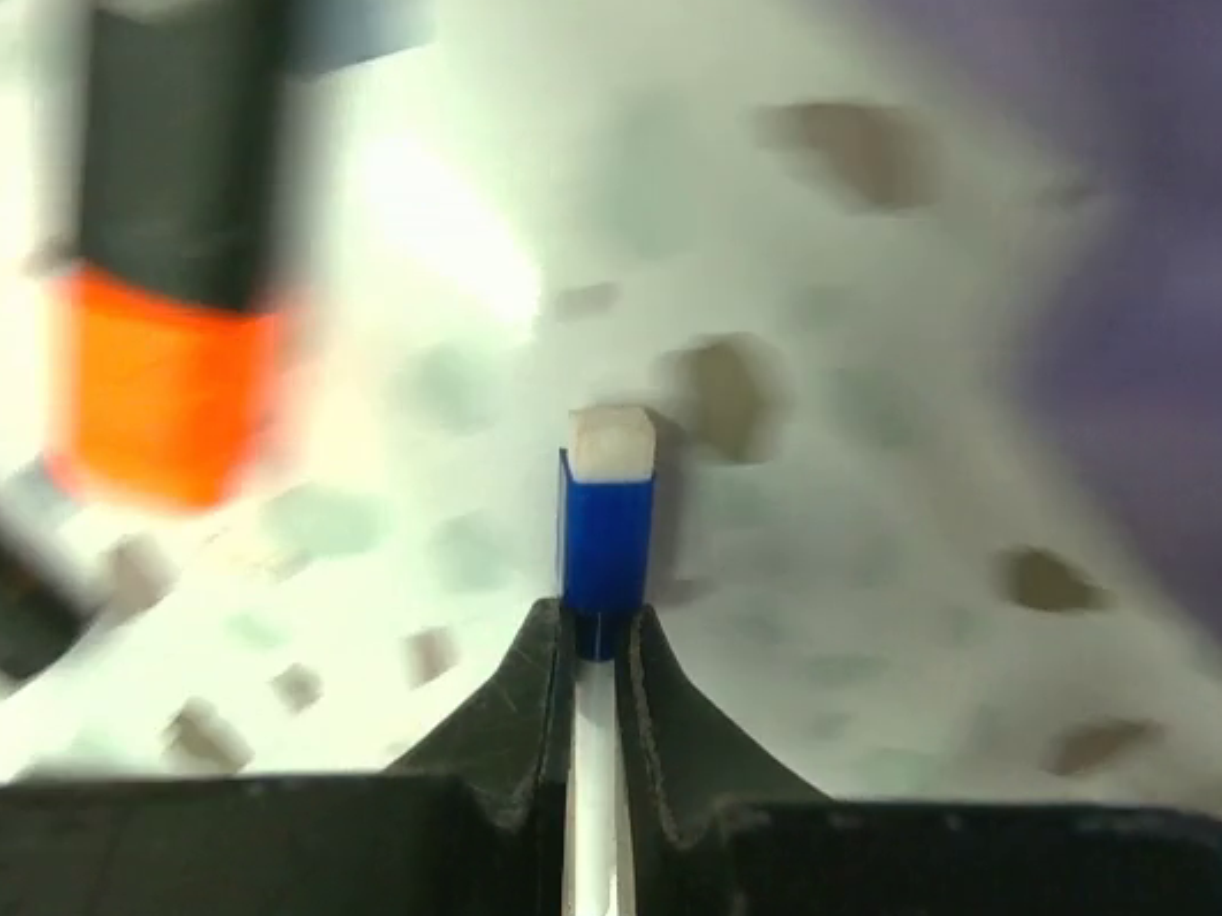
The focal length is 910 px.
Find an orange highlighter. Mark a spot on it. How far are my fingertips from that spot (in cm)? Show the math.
Where the fingertips would meet: pixel (596, 620), depth: about 14.9 cm
Orange highlighter: pixel (169, 334), depth: about 11.7 cm
Ahead = object depth - fingertip depth = 11.7 - 14.9 = -3.2 cm
Right of the fingertips: about -5.5 cm
Down from the fingertips: about -4.1 cm
Total distance = sqrt(ahead^2 + right^2 + down^2) = sqrt((-3.2)^2 + (-5.5)^2 + (-4.1)^2) = 7.6 cm
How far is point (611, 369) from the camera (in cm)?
13.2
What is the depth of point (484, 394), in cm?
13.6
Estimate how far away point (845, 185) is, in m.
0.116
